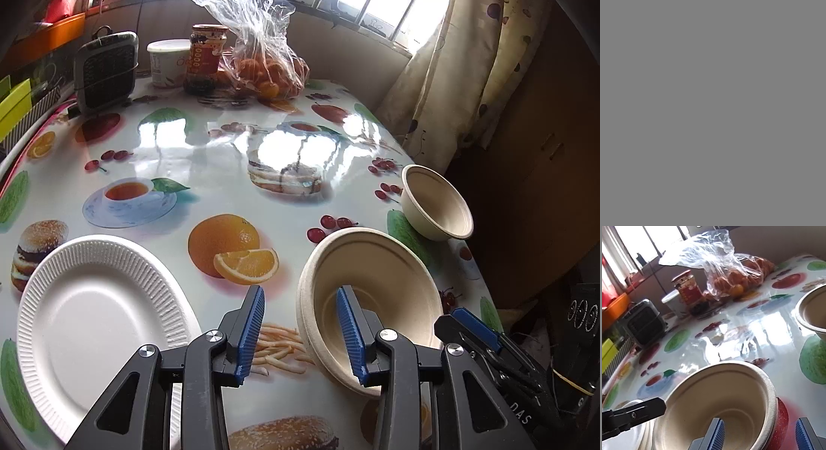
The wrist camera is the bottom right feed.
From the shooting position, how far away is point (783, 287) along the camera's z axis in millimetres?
429

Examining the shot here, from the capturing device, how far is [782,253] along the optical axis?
640 millimetres

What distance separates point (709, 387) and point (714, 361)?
0.115 meters

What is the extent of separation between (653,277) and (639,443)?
787mm

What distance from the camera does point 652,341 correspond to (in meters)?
0.595

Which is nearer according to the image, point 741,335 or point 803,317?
point 803,317

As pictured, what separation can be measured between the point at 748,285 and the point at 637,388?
0.392m

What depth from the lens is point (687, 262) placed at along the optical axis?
57.6 cm

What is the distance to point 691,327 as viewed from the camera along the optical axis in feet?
1.652

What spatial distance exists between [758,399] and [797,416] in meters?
0.045

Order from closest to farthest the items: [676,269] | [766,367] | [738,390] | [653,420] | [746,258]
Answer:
[738,390]
[766,367]
[653,420]
[746,258]
[676,269]

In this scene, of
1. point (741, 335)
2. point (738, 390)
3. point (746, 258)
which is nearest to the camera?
point (738, 390)

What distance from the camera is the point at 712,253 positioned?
0.555m

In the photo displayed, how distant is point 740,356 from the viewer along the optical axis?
11.31 inches

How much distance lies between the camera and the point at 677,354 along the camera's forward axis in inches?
16.46

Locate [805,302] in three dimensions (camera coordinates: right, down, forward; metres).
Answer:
(0.122, -0.054, 0.230)

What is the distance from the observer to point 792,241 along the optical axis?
607 mm

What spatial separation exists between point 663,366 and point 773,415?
336 millimetres

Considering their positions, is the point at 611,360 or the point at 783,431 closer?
the point at 783,431

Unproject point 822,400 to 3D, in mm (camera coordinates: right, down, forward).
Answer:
(108, 61, 155)

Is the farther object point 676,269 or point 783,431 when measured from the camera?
point 676,269

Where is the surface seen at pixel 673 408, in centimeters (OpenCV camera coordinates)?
(-4.8, 7.5, 19.2)

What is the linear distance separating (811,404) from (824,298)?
0.527 ft
